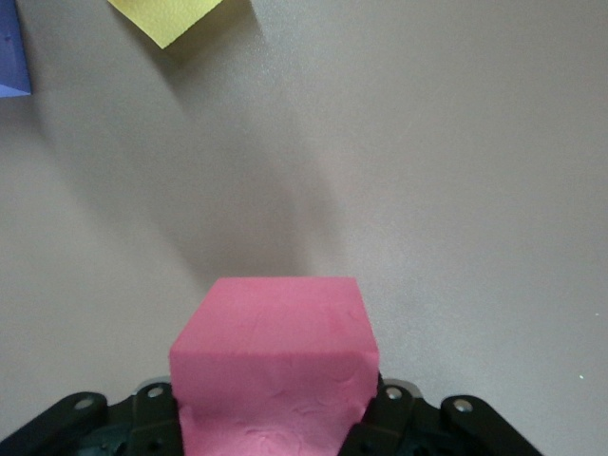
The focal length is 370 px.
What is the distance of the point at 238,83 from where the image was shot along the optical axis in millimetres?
212

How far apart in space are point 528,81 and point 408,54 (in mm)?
72

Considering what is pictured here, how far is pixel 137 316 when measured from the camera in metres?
0.23

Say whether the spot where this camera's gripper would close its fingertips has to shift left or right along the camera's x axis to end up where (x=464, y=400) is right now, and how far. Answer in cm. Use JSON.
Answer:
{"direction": "right", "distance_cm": 5.6}

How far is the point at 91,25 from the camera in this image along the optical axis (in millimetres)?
207

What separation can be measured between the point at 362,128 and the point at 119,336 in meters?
0.20

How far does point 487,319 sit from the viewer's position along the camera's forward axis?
0.23 metres

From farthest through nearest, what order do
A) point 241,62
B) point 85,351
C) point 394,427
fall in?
point 85,351
point 241,62
point 394,427

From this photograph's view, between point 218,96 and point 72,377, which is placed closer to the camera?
point 218,96

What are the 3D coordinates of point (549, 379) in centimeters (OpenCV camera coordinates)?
(15.9, 9.7, 23.9)

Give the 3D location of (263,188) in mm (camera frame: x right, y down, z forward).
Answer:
(-26, -26, 220)

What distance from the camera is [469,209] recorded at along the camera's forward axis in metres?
0.22

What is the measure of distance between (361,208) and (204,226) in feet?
0.31

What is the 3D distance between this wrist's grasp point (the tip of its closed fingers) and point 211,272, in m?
0.09

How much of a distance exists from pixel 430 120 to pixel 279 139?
0.09m

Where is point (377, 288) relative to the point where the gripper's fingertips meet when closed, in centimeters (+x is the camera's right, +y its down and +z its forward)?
(5.4, -2.7, 6.5)

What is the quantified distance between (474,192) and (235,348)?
178 mm

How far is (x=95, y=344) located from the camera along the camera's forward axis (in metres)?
0.23

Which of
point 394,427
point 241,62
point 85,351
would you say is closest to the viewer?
point 394,427

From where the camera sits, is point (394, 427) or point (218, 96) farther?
point (218, 96)

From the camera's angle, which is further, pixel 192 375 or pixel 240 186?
pixel 240 186

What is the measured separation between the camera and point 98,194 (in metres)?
0.22

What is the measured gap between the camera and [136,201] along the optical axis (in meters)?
0.22

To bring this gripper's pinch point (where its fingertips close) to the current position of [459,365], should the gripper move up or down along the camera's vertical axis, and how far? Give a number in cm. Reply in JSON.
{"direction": "down", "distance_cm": 2.4}

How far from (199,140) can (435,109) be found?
14.0 cm

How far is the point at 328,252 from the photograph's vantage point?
0.23 metres

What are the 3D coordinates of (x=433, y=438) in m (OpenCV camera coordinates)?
(0.036, 0.058, 0.103)
